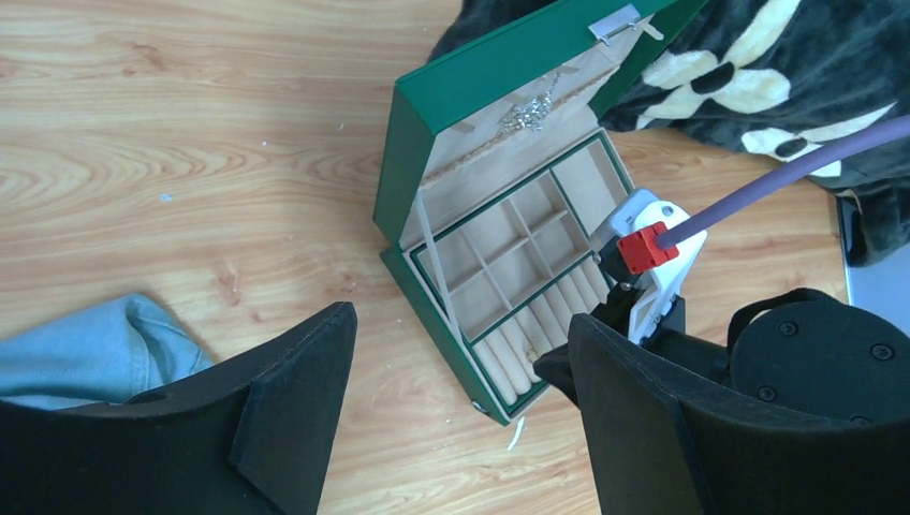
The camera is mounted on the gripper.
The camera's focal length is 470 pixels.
**Question:** Would the fingers be to the right of the green jewelry box at pixel 503,179 in this picture?
1: Yes 2: No
**Answer:** 2: No

**Question:** Should the gripper move to the right or to the left in order to pull away from the blue cloth at pixel 108,353?
1: left 2: right
**Answer:** 2: right

**Question:** To place the blue cloth at pixel 108,353 at the green jewelry box at pixel 503,179, would a person move it down or up in the picture?
1: up 2: down
**Answer:** 1: up

**Question:** Would a 40mm forward shift leave the gripper's fingertips short of the blue cloth at pixel 108,353?
1: No 2: Yes
**Answer:** 2: Yes

**Question:** Looking at this image, if the gripper moves 100mm forward, will the fingertips stop short of the green jewelry box at pixel 503,179?
1: No 2: Yes
**Answer:** 2: Yes

